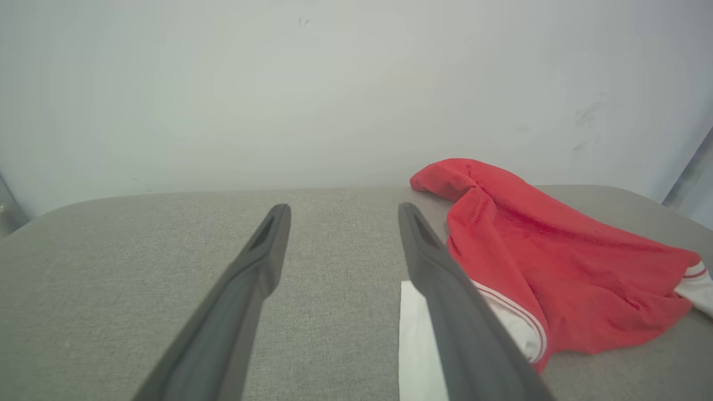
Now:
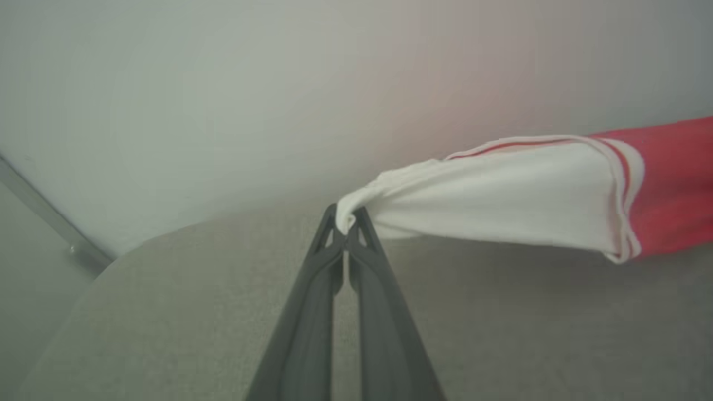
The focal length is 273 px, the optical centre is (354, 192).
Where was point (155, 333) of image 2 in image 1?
[56, 252]
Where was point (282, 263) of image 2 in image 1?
[172, 220]
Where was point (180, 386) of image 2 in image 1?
[71, 277]
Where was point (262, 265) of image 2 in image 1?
[156, 220]
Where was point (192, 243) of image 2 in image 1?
[101, 204]
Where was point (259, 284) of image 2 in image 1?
[150, 229]
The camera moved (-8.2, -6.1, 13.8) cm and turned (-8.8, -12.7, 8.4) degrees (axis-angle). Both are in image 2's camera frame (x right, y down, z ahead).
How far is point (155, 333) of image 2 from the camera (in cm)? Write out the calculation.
Same point in image 1: (56, 252)
Lens distortion: too large to triangulate
Depth ~ 22.5 cm
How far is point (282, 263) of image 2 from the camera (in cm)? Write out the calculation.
Same point in image 1: (172, 220)
Lens distortion: small
Without the rotation = (172, 220) rotated by (8.8, 12.7, -8.4) degrees = (253, 196)
Parallax in y = 196 - 263 = -67 px
Pixels from centre = 196 - 192 = 4 px
Depth = (focal length * move down - pixels from centre * move ahead) / parallax = (273 * (-6.1) - 4 * 13.8) / (-67) = (-1665.3 - 55.2) / (-67) = -1720.5 / (-67) = 25.7 cm
